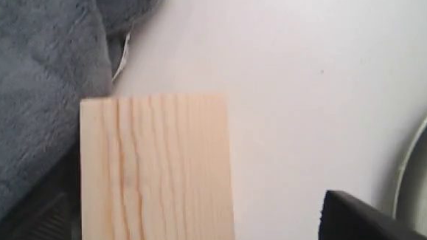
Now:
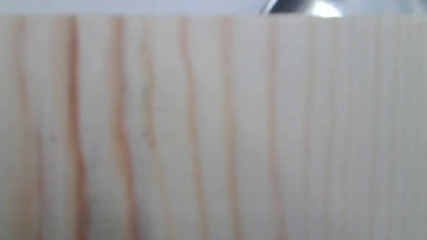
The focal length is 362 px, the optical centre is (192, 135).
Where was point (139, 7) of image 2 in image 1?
[355, 58]
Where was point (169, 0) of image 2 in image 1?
[378, 60]
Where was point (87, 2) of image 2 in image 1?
[318, 42]
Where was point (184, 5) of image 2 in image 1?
[387, 67]
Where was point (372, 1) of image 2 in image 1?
out of view
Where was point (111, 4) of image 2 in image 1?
[335, 49]
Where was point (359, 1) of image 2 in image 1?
out of view
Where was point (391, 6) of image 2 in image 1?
out of view
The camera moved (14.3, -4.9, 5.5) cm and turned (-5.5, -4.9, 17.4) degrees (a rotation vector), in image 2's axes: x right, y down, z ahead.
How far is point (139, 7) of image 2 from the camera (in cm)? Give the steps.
Same point in image 1: (355, 58)
Lens distortion: small
With the camera's turn undone = (355, 58) rotated by (5.5, 4.9, -17.4) degrees = (361, -37)
Shift in x = 361 - 139 = 222 px
Pixels from centre = 361 - 192 = 169 px
Depth = (focal length · move right - pixels from centre · move ahead) / shift = (362 · 14.3 - 169 · 5.5) / 222 = (5176.6 - 929.5) / 222 = 4247.1 / 222 = 19.1 cm
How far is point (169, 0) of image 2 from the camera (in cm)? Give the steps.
Same point in image 1: (378, 60)
Lens distortion: small
With the camera's turn undone = (378, 60) rotated by (5.5, 4.9, -17.4) degrees = (386, -43)
Shift in x = 386 - 169 = 217 px
Pixels from centre = 386 - 192 = 194 px
Depth = (focal length · move right - pixels from centre · move ahead) / shift = (362 · 14.3 - 194 · 5.5) / 217 = (5176.6 - 1067) / 217 = 4109.6 / 217 = 18.9 cm
